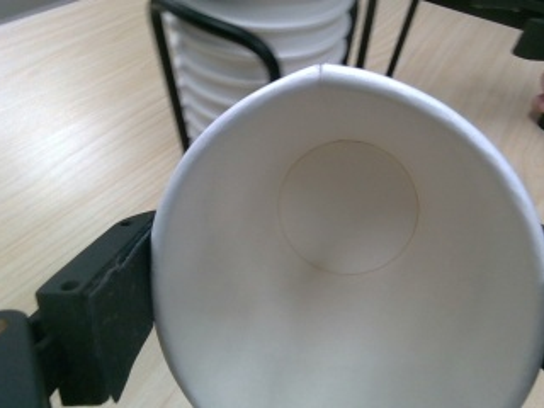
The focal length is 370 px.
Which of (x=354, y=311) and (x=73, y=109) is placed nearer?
(x=354, y=311)

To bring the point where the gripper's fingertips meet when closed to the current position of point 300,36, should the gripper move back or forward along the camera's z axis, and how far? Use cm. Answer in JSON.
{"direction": "forward", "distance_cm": 3.9}

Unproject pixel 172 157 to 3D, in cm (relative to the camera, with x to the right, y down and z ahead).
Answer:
(-7.4, -3.5, 28.0)

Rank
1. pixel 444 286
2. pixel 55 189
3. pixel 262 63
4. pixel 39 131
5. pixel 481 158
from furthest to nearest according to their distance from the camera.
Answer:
pixel 39 131 → pixel 55 189 → pixel 262 63 → pixel 444 286 → pixel 481 158

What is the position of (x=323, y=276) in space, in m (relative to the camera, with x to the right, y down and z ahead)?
(0.015, 0.021, 0.107)

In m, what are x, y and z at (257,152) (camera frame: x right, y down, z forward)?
(-0.003, -0.011, 0.082)

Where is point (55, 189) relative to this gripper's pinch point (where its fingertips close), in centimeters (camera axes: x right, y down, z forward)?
(-16.0, -1.7, 13.9)

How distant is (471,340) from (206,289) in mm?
58

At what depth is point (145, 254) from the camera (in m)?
0.075

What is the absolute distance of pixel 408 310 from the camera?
3.58 inches

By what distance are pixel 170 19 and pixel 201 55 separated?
0.069 feet

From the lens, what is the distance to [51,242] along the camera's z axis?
22.5 cm

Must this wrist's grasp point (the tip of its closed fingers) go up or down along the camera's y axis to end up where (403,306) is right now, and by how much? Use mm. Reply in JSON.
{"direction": "down", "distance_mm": 19}

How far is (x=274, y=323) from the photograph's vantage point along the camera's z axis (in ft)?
0.314

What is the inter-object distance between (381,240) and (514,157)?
10.50 inches

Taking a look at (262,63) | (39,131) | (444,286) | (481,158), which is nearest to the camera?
(481,158)

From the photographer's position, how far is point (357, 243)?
0.344ft

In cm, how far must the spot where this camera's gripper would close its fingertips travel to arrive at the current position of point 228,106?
8.9

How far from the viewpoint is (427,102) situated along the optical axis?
0.058m

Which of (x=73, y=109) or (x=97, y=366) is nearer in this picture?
(x=97, y=366)

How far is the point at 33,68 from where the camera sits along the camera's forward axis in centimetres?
34.9

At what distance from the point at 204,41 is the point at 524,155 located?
0.285 m

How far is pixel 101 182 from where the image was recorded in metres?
0.259

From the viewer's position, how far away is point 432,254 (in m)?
0.091

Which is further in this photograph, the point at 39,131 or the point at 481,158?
the point at 39,131

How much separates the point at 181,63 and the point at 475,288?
16.0 centimetres

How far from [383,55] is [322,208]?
36.2 cm
